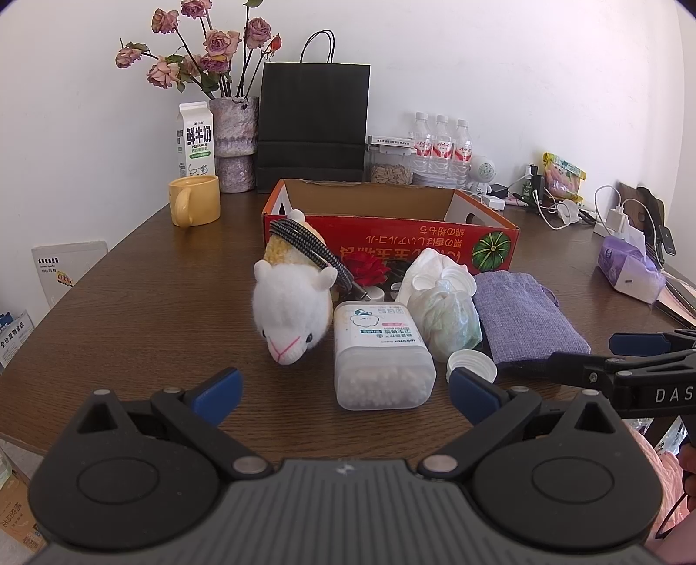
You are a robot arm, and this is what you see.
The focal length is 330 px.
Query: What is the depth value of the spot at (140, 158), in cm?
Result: From the lens, the spot at (140, 158) is about 75.0 cm away.
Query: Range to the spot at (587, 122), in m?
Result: Along the camera's viewing axis, the spot at (587, 122) is 0.803 m out.
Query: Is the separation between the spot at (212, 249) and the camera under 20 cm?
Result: nope
